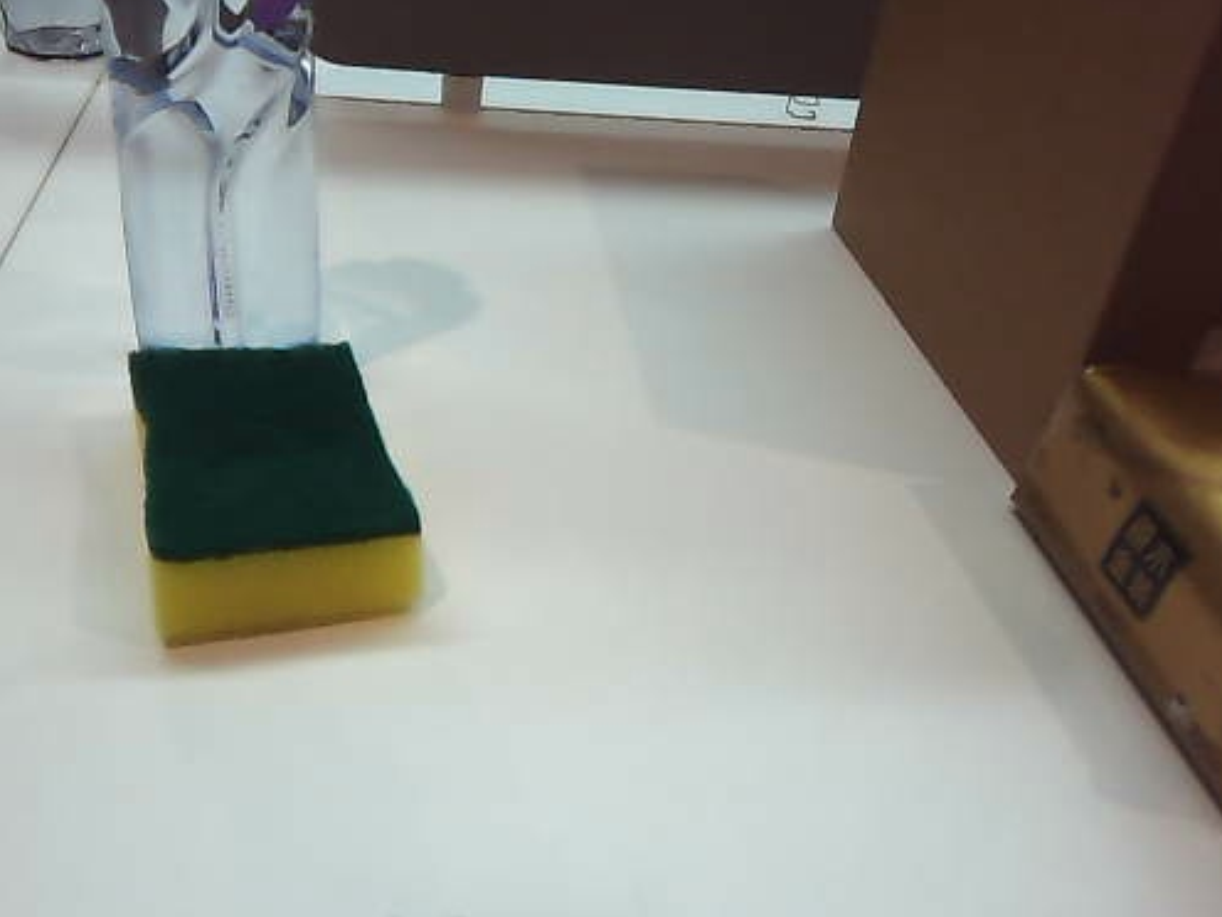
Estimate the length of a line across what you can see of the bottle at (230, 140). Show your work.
Physical size ~ 5.7 cm
Opposite edges: (119, 143), (311, 138)
Size in pixels = sqrt((311 - 119)**2 + (143 - 138)**2) = 192 px
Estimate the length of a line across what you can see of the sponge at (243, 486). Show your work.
Physical size ~ 6.6 cm
Opposite edges: (147, 498), (392, 470)
Size in pixels = sqrt((392 - 147)**2 + (498 - 470)**2) = 247 px
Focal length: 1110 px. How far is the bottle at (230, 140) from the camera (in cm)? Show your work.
Distance from the camera = focal length * physical size / size in pixels = 1110 * 5.7 / 192 = 33.0 cm
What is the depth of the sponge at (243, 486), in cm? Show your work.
Distance from the camera = focal length * physical size / size in pixels = 1110 * 6.6 / 247 = 29.7 cm
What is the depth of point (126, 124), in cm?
33.7
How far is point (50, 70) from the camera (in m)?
0.641
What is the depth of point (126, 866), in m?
0.241
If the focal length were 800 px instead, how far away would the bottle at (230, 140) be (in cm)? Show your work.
Distance from the camera = focal length * physical size / size in pixels = 800 * 5.7 / 192 = 23.8 cm
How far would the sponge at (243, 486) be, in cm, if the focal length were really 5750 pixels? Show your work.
Distance from the camera = focal length * physical size / size in pixels = 5750 * 6.6 / 247 = 153.6 cm
